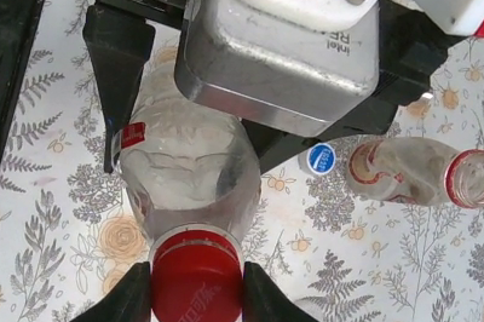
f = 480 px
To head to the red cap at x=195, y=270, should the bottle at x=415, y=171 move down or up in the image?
Down
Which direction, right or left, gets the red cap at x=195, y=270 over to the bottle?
Right
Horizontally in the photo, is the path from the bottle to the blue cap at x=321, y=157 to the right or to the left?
Left
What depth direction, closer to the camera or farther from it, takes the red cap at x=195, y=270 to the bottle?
Farther
